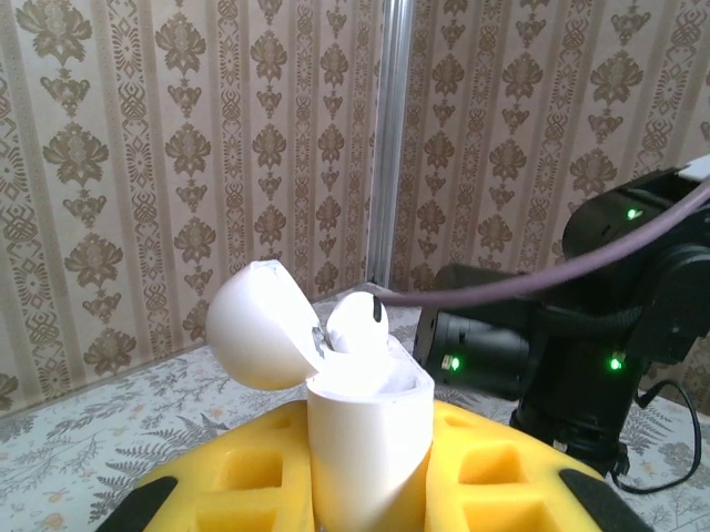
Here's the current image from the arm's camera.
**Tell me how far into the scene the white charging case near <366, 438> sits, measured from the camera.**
Approximately 0.06 m

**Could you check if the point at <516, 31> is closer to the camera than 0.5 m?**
No

